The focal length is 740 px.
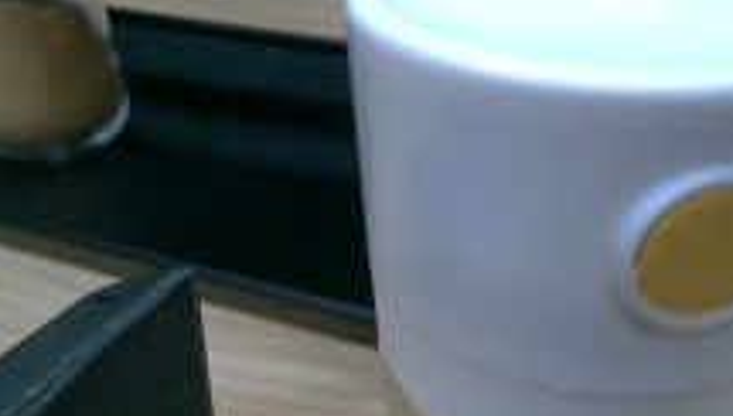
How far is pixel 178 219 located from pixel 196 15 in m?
0.22

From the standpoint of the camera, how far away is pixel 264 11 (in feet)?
1.41

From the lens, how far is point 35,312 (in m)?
0.21

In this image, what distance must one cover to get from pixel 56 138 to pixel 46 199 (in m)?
0.03

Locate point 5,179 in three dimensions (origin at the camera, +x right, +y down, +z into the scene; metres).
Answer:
(-0.119, -0.009, 0.274)

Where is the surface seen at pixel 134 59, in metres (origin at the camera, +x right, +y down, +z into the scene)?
(-0.102, -0.066, 0.361)

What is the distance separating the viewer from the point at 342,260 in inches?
8.50

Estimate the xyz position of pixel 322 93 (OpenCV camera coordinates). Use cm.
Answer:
(-1.7, -4.7, 31.9)

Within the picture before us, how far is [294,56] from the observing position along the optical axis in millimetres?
355

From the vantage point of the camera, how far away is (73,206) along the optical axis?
25.5 centimetres

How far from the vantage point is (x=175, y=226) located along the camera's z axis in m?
0.24

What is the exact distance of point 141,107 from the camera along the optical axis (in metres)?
0.32

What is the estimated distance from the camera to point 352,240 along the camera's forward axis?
22.4cm

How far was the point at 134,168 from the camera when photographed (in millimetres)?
272
